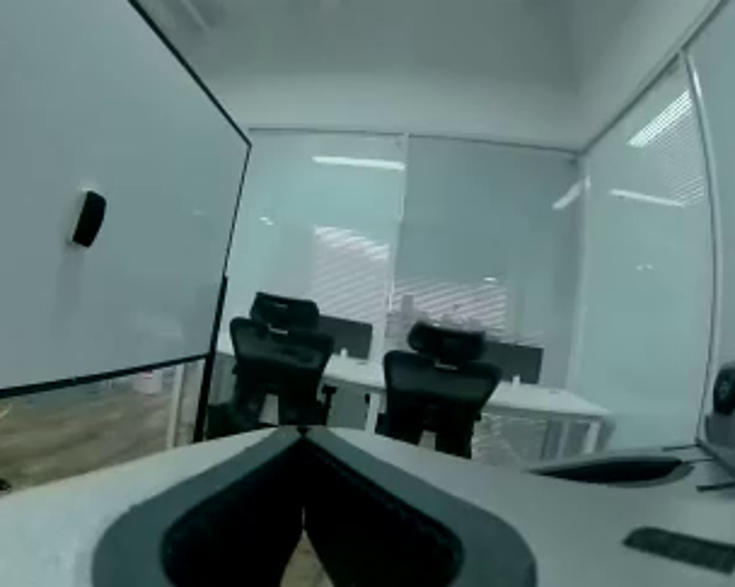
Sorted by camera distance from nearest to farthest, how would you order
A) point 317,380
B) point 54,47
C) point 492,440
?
point 54,47
point 317,380
point 492,440

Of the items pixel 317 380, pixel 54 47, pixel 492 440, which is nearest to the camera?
pixel 54 47

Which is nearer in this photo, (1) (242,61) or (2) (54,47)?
(2) (54,47)

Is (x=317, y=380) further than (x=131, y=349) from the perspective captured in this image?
Yes

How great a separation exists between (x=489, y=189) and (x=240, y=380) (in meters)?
1.980

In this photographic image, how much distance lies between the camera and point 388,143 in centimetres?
245.1

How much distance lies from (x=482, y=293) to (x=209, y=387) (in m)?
1.753

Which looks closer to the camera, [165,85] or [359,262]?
[165,85]

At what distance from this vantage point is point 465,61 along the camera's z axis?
7.993 ft

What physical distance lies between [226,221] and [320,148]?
144.3 cm

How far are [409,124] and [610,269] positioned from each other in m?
1.602

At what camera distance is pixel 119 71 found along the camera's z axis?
58.7 centimetres

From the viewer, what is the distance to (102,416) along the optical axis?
2.106 metres

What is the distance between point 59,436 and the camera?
1698 mm

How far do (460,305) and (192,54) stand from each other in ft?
10.089

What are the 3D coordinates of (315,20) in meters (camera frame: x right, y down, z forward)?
(-0.358, -2.275, 2.531)

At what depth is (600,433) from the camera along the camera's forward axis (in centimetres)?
186.9

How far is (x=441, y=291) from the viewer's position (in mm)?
2406

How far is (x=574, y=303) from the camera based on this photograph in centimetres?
234.8

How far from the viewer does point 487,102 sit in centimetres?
241.5

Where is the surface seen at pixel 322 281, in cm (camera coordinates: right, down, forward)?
(-29.9, -8.0, 245.5)

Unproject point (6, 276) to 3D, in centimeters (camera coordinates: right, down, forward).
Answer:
(-60.5, -1.2, 43.7)

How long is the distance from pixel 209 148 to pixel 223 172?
0.140 meters
